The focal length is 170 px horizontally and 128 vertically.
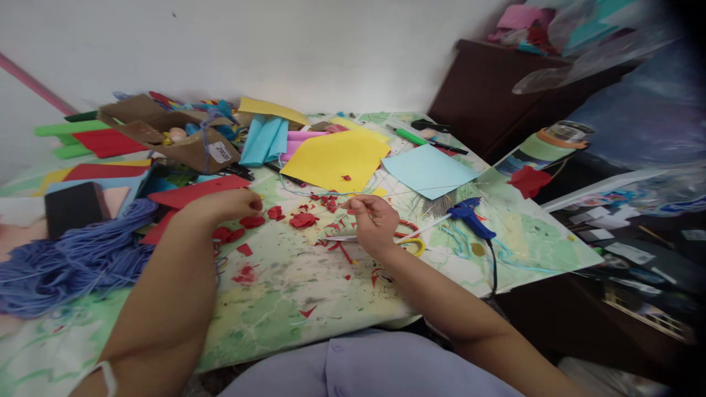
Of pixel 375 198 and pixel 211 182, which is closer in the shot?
pixel 375 198

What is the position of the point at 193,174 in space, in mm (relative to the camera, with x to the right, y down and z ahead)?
(-395, -80, 422)

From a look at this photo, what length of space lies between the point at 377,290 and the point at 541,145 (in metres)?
0.473

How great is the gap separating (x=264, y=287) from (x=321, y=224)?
165 mm

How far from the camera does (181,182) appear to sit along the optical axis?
1.345 ft

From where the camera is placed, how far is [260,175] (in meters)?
0.456

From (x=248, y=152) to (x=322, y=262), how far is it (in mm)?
434

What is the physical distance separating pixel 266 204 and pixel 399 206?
308mm

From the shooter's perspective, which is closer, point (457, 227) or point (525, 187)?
point (525, 187)

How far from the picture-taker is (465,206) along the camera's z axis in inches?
15.58

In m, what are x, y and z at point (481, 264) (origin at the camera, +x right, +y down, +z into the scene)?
(0.246, 0.167, 0.336)

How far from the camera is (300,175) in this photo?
435mm

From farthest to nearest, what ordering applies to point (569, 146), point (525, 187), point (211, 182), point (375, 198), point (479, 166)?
1. point (479, 166)
2. point (211, 182)
3. point (569, 146)
4. point (375, 198)
5. point (525, 187)

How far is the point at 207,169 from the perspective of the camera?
408 millimetres

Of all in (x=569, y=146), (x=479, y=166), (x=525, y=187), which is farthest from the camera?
(x=479, y=166)

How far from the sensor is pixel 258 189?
42.5 cm

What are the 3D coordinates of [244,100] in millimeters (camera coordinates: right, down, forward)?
(-368, -436, 575)

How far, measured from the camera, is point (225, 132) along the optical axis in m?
0.465

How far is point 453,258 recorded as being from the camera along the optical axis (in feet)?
1.106

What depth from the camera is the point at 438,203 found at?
422mm

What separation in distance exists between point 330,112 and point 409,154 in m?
0.420

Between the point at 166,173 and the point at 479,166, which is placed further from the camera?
the point at 479,166

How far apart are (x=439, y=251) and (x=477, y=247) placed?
85 mm
